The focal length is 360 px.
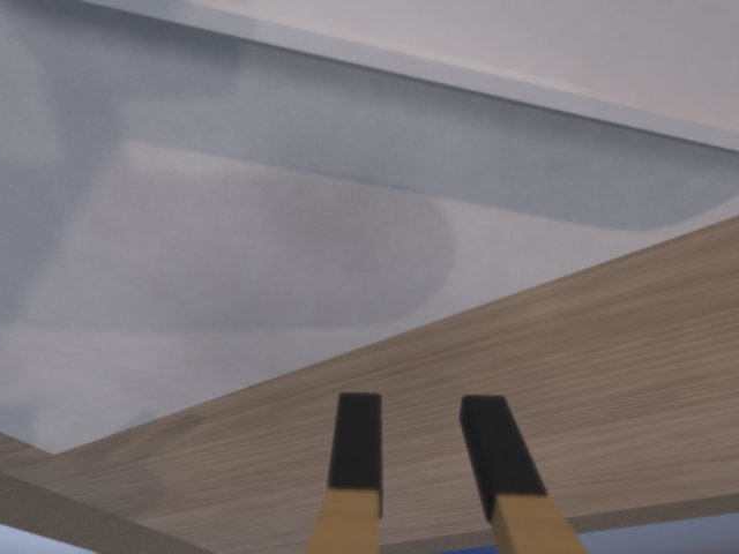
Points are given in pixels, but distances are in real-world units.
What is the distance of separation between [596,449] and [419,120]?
0.25 metres

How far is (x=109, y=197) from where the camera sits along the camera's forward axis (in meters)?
0.12

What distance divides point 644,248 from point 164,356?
21.3 cm

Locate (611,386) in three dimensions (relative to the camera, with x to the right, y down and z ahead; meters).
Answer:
(0.130, 0.059, 0.200)

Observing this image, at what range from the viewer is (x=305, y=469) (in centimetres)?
26.2

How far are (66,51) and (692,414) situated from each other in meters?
0.33

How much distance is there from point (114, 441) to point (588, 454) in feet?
1.03

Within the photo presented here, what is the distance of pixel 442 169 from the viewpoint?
0.386 ft

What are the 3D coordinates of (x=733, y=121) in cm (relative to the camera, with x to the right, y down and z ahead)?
(10.5, -4.5, 10.8)

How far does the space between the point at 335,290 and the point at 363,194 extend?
0.04 m

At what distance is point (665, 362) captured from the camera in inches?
7.38

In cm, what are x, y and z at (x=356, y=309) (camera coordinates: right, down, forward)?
(-0.6, 1.4, 15.8)

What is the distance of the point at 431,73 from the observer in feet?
0.27

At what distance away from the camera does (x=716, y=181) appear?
0.12 metres

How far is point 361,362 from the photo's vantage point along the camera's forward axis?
0.18 meters

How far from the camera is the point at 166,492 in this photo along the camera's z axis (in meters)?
0.28

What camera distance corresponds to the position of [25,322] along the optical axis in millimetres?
159
